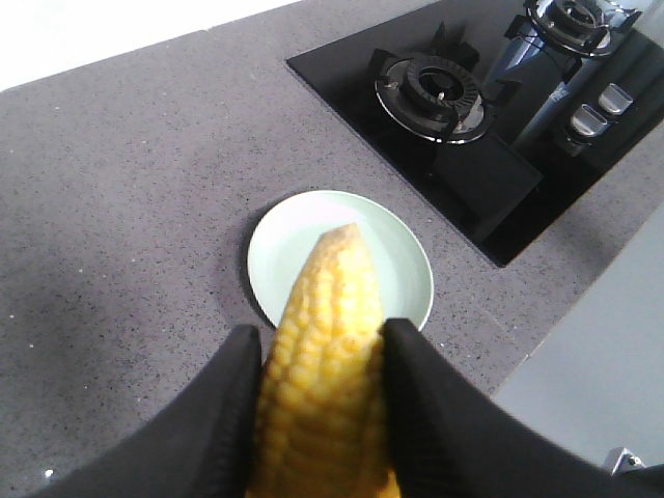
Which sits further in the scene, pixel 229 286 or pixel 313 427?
pixel 229 286

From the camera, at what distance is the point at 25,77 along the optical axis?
0.593 metres

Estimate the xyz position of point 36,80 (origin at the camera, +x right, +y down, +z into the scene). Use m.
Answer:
(-0.334, -0.169, 0.603)

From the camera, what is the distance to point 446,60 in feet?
2.499

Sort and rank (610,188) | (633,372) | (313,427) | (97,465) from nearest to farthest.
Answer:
(97,465), (313,427), (610,188), (633,372)

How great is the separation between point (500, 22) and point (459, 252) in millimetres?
537

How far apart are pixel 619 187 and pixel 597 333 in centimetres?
91.7

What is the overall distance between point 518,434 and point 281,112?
2.081ft

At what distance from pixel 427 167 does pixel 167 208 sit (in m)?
0.334

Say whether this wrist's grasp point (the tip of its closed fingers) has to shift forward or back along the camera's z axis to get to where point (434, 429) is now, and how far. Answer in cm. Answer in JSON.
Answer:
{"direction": "back", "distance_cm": 4.6}

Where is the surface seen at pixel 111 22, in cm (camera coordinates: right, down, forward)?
(-25.4, -24.4, 61.9)

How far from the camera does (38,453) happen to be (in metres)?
0.397

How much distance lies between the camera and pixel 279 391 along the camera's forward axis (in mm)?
85

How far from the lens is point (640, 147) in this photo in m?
0.822

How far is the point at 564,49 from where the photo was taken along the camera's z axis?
3.006 feet

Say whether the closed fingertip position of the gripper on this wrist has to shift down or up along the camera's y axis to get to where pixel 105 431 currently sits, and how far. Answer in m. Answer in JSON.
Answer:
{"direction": "down", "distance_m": 0.136}

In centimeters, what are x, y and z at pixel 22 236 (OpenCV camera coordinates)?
(-28.7, 1.0, 49.3)

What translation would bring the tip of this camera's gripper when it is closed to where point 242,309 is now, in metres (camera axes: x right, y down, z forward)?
(-0.080, 0.053, 0.382)

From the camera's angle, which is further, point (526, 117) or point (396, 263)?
point (526, 117)

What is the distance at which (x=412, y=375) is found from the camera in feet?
0.285

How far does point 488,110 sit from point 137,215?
512mm

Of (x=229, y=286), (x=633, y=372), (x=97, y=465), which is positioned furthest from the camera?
(x=633, y=372)

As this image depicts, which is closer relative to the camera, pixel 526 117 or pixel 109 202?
pixel 109 202

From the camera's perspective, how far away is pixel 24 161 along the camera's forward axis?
1.771ft

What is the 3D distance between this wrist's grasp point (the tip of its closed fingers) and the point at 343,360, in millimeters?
22

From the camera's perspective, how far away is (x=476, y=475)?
0.061m

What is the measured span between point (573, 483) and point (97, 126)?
61.8 cm
